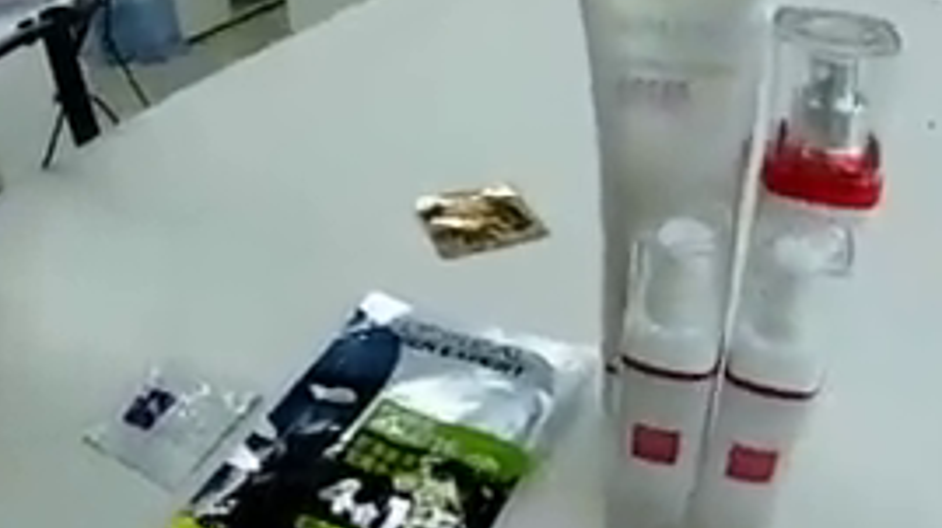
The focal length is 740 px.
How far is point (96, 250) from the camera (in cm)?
46.2
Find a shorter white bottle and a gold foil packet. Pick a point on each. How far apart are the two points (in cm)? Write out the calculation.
Shorter white bottle: at (677, 277), depth: about 18.0 cm
Gold foil packet: at (474, 218), depth: about 43.2 cm
Gap across the image: about 3.8 cm
Depth gap = 43.2 - 18.0 = 25.2 cm
Straight-line distance = sqrt(gap across the image^2 + depth gap^2) = sqrt(3.8^2 + 25.2^2) = 25.5 cm
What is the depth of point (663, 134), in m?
0.207
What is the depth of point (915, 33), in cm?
65.5
